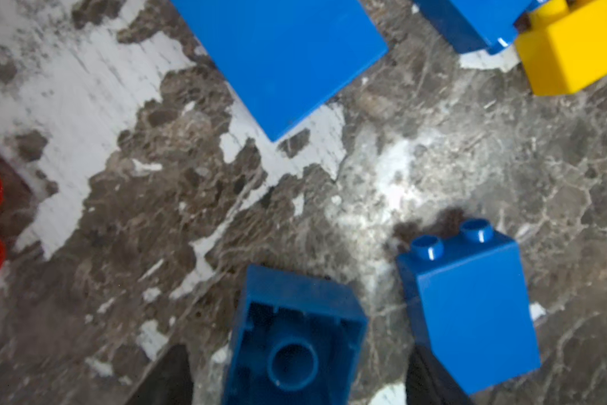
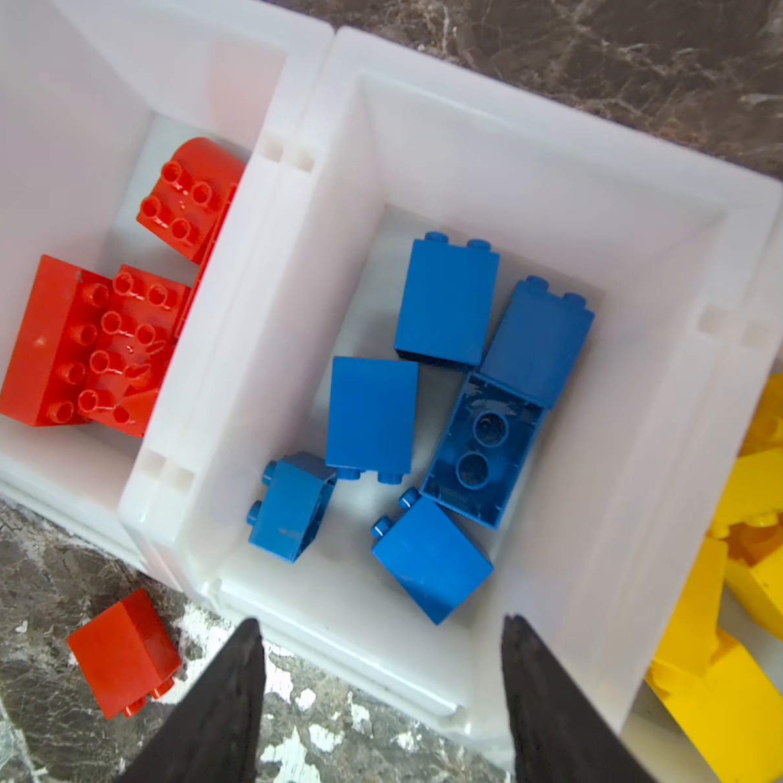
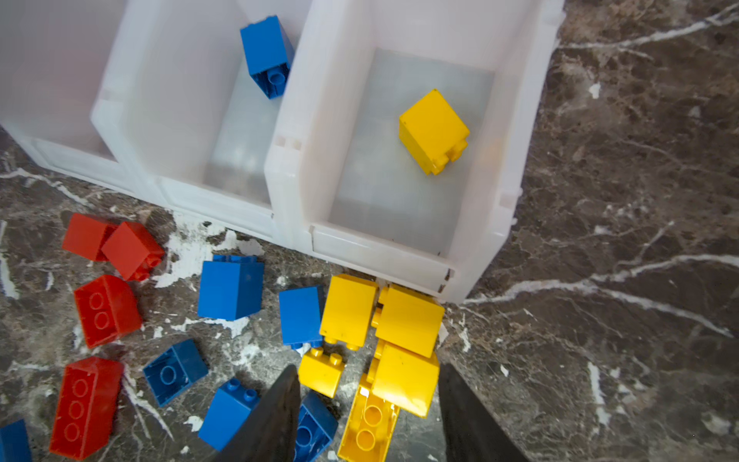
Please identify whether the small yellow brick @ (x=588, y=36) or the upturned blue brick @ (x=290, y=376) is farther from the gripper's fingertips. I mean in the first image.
The small yellow brick.

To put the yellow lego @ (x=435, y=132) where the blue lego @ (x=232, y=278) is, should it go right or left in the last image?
Left.

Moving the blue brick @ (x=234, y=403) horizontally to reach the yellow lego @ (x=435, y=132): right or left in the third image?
Right.

